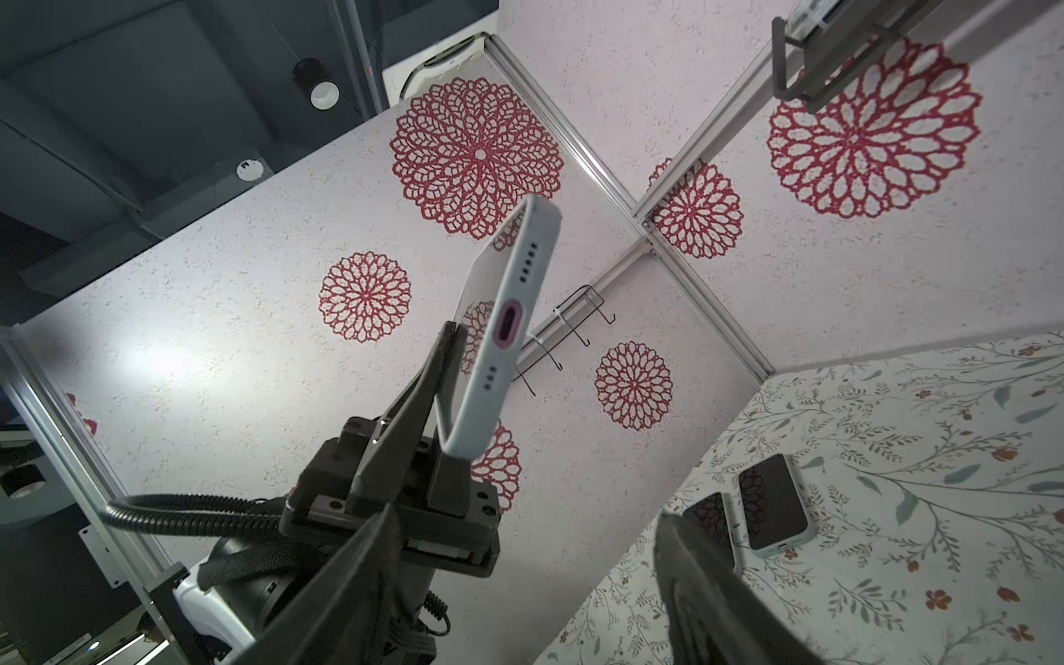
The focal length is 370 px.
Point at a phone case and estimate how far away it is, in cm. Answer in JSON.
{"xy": [541, 225], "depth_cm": 10.2}
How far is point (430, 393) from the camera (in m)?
0.18
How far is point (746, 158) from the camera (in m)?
0.59
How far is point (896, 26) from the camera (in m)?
0.32
